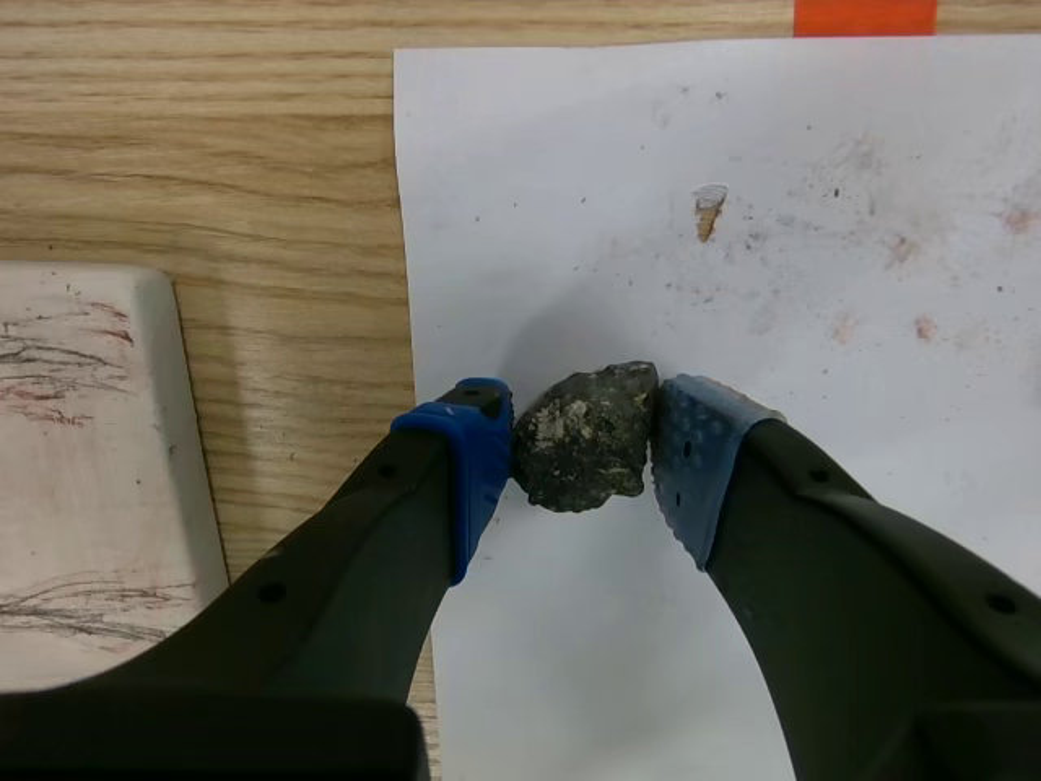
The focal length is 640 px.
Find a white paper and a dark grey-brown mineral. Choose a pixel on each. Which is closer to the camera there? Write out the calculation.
White paper: pixel (846, 212), depth ≈ 10.3 cm
Dark grey-brown mineral: pixel (588, 436), depth ≈ 12.4 cm
Comparison: 10.3 < 12.4
Closer: white paper
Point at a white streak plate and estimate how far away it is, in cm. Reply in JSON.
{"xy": [82, 472], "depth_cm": 11.7}
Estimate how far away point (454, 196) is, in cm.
10.7
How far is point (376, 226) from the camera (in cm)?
11.0
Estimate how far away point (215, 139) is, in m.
0.107
